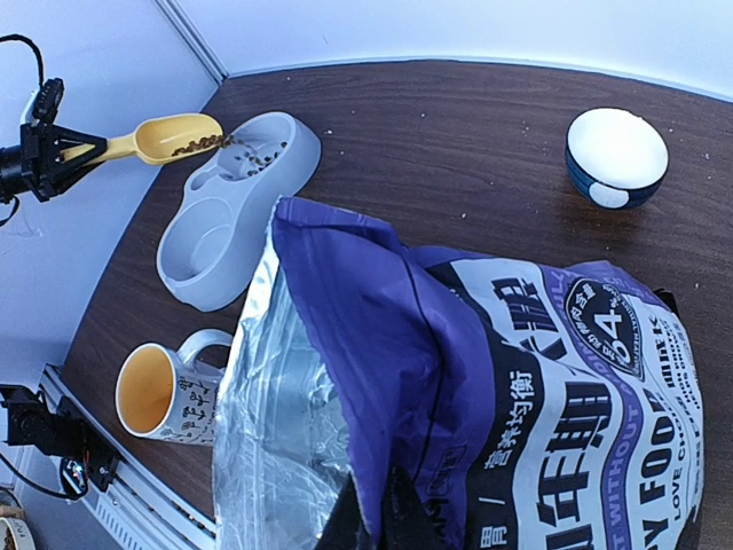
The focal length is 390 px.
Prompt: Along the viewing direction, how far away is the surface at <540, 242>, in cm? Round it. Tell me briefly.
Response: From where the picture was taken, the surface at <540, 242> is about 37 cm away.

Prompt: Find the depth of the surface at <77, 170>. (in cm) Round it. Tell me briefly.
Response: Looking through the camera, the surface at <77, 170> is about 36 cm away.

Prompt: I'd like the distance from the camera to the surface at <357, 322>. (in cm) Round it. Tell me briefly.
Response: Looking through the camera, the surface at <357, 322> is about 11 cm away.

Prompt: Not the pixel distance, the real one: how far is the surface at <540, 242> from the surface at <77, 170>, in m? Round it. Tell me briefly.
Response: The distance separating the surface at <540, 242> and the surface at <77, 170> is roughly 0.53 m.

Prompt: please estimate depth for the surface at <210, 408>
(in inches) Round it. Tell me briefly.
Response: The z-distance from the camera to the surface at <210, 408> is 13 in.

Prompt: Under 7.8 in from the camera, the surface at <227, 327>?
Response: no

